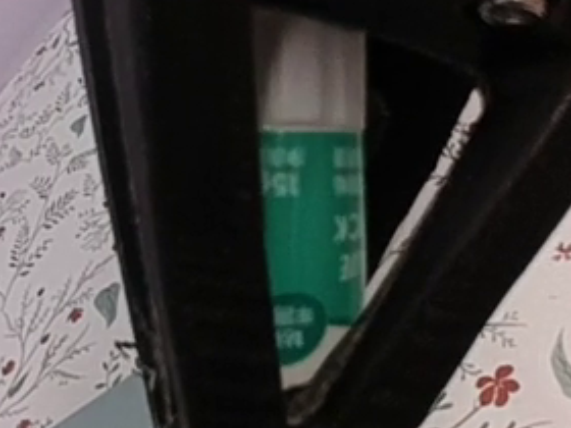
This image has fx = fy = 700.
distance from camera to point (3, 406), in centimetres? 38.0 cm
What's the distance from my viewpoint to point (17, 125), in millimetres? 639 mm
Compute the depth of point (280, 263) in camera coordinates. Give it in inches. 2.9 in
